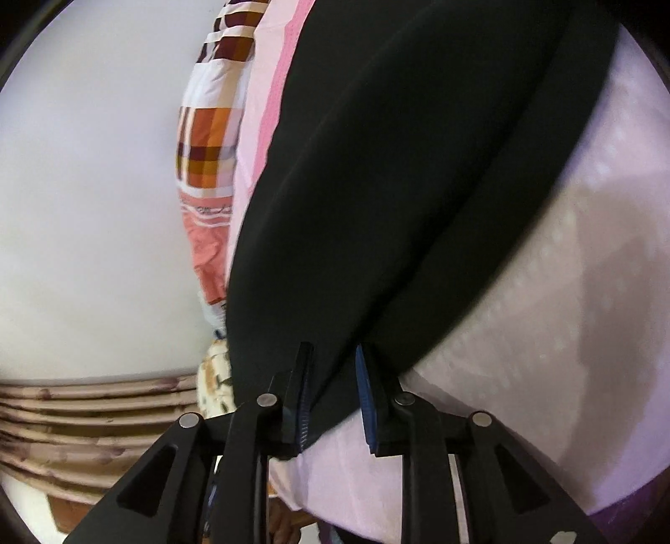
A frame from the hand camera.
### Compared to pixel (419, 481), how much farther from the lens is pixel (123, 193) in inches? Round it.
17 inches.

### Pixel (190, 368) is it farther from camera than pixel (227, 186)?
Yes.

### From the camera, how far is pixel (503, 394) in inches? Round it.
3 inches.

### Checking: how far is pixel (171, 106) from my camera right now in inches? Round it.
16 inches.

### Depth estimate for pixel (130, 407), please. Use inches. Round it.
37 inches.

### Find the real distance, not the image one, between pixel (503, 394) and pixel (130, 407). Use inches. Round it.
61 inches.

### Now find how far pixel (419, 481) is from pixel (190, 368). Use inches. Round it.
56 inches.

